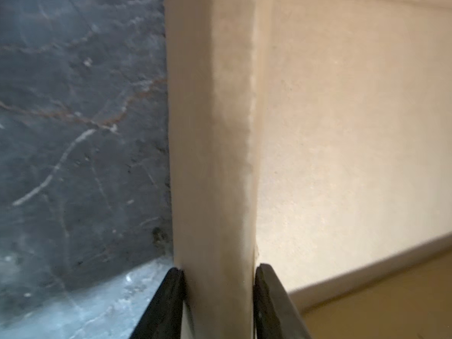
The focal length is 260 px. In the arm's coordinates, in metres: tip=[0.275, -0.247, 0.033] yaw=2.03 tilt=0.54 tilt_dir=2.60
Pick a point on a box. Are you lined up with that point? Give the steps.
Box: pixel (363, 45)
Spot straight below the gripper: (197, 255)
Gap right in the image ~ 0.084 m
Gap up in the image ~ 0.086 m
Image right, in the arm's axes = (cos(yaw), sin(yaw)) = (cos(2.03), sin(2.03)) = (-0.443, 0.896)
Image up, in the arm's axes = (-sin(yaw), cos(yaw)) = (-0.896, -0.443)
Move = gap right * image right + gap up * image up = 0.084 * (-0.443, 0.896) + 0.086 * (-0.896, -0.443) = (-0.114, 0.037) m
New position = tip + move = (0.275, -0.247) + (-0.114, 0.037) = (0.161, -0.210) m
Distance to move = sqrt((-0.114)**2 + 0.037**2) = 0.120 m
Lined up (within 0.02 m)? 0.120 >= 0.02, so no
